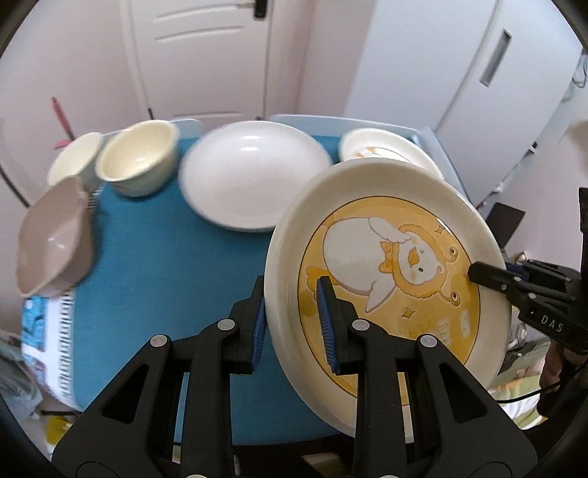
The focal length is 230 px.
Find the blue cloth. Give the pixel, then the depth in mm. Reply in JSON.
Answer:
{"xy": [165, 257], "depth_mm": 206}

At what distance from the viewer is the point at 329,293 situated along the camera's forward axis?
9.7 centimetres

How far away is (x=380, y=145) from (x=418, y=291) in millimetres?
275

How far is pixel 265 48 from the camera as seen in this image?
2.977ft

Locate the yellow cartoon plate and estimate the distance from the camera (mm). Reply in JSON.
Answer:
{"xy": [390, 254], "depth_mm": 150}

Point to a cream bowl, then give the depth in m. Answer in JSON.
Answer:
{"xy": [138, 162], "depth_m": 0.261}

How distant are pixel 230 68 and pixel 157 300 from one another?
1.283 m

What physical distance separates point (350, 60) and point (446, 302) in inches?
20.84

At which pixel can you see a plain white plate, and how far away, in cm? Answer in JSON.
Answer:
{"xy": [254, 180], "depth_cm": 27.0}

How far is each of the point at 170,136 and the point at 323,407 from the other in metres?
0.313

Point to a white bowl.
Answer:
(75,158)

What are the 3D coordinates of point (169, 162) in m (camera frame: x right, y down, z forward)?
(-0.156, -0.084, 0.244)

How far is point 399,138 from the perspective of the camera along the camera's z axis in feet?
1.096

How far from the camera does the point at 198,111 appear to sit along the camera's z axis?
121.1cm

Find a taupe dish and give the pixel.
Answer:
[53, 235]

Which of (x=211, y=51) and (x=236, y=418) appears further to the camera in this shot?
(x=211, y=51)

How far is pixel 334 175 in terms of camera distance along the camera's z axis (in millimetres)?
143

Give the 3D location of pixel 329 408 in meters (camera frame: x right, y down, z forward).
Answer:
(0.016, 0.082, 0.079)

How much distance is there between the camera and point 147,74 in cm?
89.1

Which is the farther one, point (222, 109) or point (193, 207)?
point (222, 109)

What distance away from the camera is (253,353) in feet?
0.221

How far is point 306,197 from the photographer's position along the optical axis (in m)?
0.131

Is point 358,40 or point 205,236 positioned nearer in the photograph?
point 205,236
